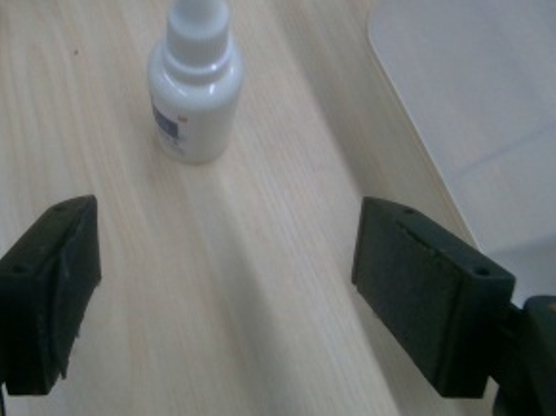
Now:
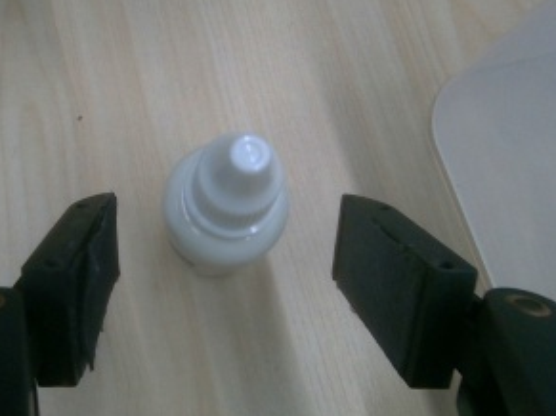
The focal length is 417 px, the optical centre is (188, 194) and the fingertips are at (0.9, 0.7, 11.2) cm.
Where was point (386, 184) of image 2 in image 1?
[335, 82]
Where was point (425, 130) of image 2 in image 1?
[363, 38]
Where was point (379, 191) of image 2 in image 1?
[329, 88]
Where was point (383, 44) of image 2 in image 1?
out of view
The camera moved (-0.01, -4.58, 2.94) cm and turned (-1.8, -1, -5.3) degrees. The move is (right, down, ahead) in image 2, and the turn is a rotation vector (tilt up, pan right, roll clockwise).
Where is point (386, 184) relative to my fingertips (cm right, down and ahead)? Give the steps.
Match in image 1: (335, 82)
Lens distortion: small
With the camera's turn undone = (335, 82) rotated by (1.8, 1, 5.3) degrees = (355, 82)
Parallax in y = 82 − 184 = -102 px
Pixels from centre = 82 − 194 = -112 px
Depth = (focal length × move down − pixels from centre × move ahead) ÷ parallax = (417 × (-4.58) − (-112) × 2.94) ÷ (-102) = (-1909.86 − (-329.28)) ÷ (-102) = -1580.58 ÷ (-102) = 15.5 cm
Right of the camera = (x − centre x) × depth ÷ focal length = (386 − 188) × 15.5 ÷ 417 = 7.4 cm
Down from the camera = (y − centre y) × depth ÷ focal length = (184 − 194) × 15.5 ÷ 417 = -0.4 cm
From the fingertips = (right, down, depth) − fingertips = (7.4, -0.4, 15.5) − (0.9, 0.7, 11.2) = (6.5, -1.1, 4.3) cm
Is that point where the fingertips would close? no
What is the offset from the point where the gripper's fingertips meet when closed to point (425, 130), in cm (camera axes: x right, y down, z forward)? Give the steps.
Match in image 1: (363, 38)
Lens distortion: small
With the camera's turn undone = (363, 38) rotated by (1.8, 1, 5.3) degrees = (388, 39)
Parallax in y = 39 − 130 = -91 px
Pixels from centre = 39 − 194 = -155 px
Depth = (focal length × move down − pixels from centre × move ahead) ÷ parallax = (417 × (-4.58) − (-155) × 2.94) ÷ (-91) = (-1909.86 − (-455.7)) ÷ (-91) = -1454.16 ÷ (-91) = 16.0 cm
Right of the camera = (x − centre x) × depth ÷ focal length = (425 − 188) × 16.0 ÷ 417 = 9.1 cm
Down from the camera = (y − centre y) × depth ÷ focal length = (130 − 194) × 16.0 ÷ 417 = -2.5 cm
From the fingertips = (right, down, depth) − fingertips = (9.1, -2.5, 16.0) − (0.9, 0.7, 11.2) = (8.2, -3.2, 4.8) cm
Is that point where the fingertips would close? no
